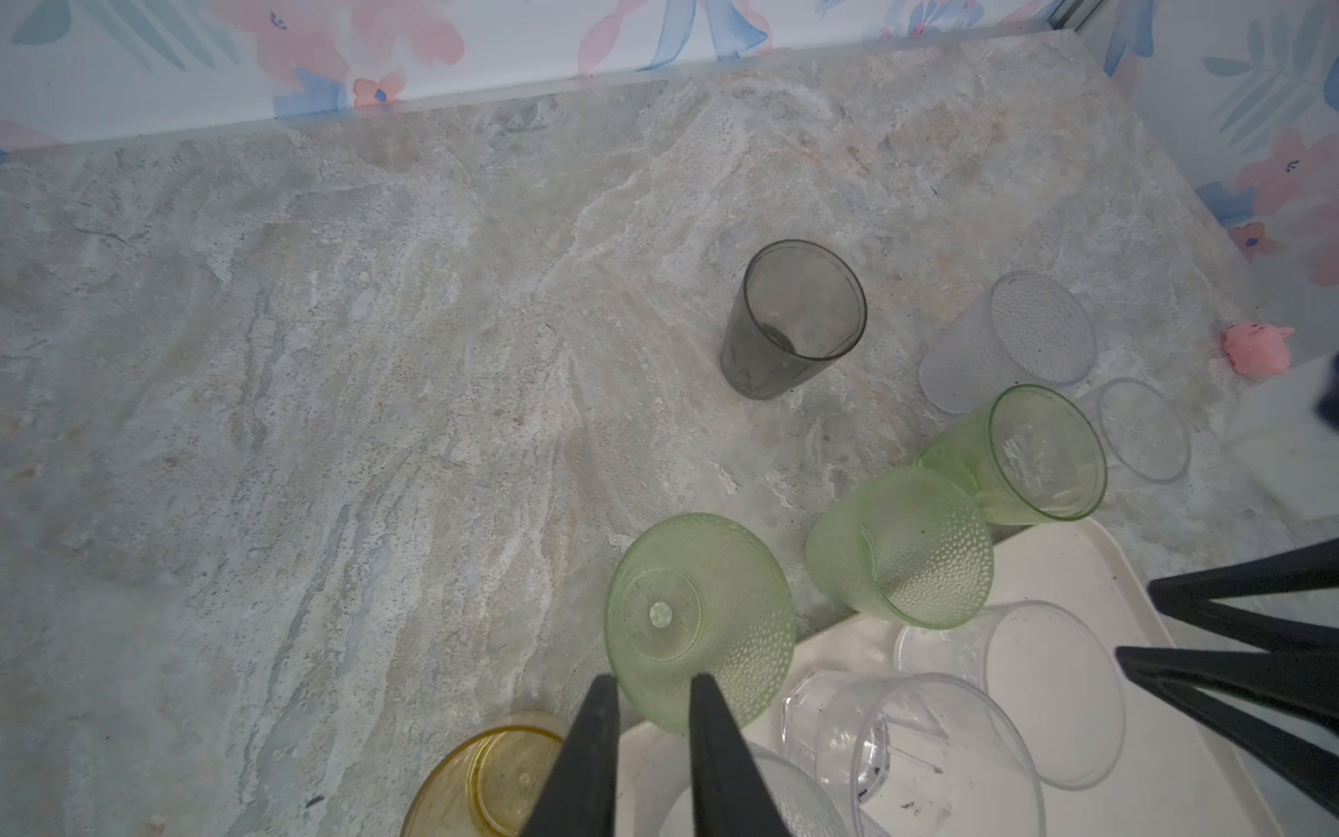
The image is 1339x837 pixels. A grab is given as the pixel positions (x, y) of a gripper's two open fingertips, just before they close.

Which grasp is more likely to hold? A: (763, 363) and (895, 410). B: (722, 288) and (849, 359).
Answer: B

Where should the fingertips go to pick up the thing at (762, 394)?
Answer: [[727, 280], [842, 374]]

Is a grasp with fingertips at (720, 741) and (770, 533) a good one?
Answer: Yes

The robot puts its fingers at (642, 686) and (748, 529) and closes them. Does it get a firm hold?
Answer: No

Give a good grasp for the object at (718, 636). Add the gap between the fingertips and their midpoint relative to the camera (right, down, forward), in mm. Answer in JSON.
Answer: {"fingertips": [[667, 510], [702, 721]], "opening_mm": 86, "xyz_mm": [11, 78, 215]}

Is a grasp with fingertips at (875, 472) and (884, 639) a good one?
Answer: Yes

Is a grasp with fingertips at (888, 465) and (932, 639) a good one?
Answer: Yes

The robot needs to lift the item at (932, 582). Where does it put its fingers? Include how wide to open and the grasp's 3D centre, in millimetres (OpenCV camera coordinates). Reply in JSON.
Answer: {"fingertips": [[858, 469], [902, 641]], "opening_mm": 90, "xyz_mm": [126, 66, 269]}

